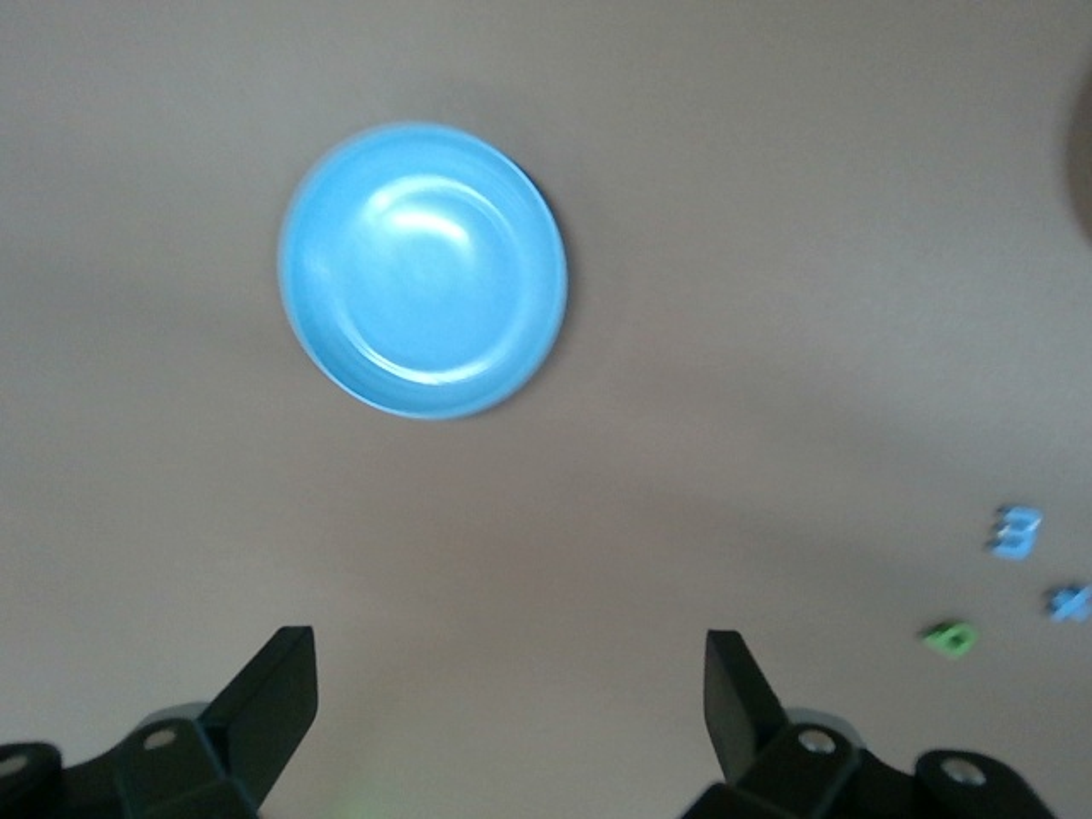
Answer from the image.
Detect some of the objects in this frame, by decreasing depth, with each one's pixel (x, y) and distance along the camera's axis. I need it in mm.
1. blue plastic letter: [1017, 529]; 493 mm
2. blue plate: [422, 270]; 481 mm

